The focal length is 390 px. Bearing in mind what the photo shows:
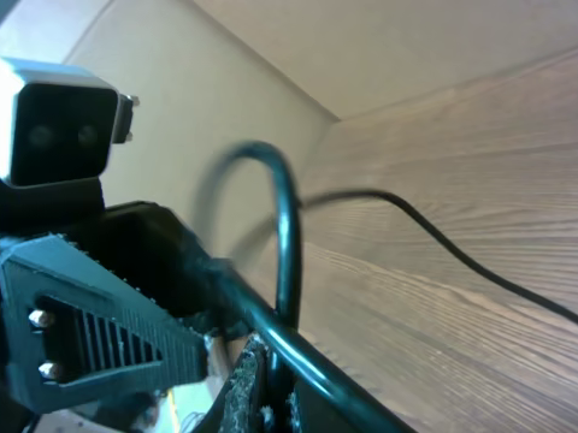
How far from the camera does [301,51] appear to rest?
3.078 ft

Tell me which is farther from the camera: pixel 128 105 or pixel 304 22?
pixel 304 22

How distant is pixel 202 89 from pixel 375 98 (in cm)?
45.8

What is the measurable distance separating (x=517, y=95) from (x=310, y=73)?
54.6 centimetres

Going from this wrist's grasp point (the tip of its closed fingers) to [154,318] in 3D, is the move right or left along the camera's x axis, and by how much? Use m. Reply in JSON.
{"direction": "left", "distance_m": 0.042}

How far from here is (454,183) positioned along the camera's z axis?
607 millimetres

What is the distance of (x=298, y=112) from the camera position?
115.4 centimetres

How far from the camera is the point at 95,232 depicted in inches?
6.51

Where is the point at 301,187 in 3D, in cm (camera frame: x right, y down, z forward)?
(3.6, -8.5, 112.2)

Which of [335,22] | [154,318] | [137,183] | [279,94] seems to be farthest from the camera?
[279,94]

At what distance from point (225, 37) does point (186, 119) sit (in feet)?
0.816

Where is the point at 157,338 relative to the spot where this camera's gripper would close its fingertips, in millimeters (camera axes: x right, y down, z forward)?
(-42, 5, 31)

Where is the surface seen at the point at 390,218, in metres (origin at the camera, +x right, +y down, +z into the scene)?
(0.181, 0.003, 0.697)

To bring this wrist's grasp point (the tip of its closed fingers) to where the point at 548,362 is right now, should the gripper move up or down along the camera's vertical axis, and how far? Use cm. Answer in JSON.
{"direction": "down", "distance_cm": 10.6}

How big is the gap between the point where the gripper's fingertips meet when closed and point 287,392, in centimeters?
2.7

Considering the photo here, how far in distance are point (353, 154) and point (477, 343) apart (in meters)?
0.590

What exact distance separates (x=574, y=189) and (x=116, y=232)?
0.484m

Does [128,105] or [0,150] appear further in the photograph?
[128,105]

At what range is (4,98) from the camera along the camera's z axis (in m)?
0.134

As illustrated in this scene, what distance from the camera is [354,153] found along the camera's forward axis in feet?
3.114

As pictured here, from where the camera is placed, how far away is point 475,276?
0.492 metres

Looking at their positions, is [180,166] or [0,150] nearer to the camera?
[0,150]

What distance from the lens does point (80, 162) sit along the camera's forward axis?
161 mm

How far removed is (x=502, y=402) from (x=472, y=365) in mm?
50

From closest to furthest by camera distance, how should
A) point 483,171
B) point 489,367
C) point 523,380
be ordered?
1. point 523,380
2. point 489,367
3. point 483,171

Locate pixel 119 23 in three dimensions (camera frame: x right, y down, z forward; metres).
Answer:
(-0.425, -0.486, 0.971)

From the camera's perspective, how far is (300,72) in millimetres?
1037
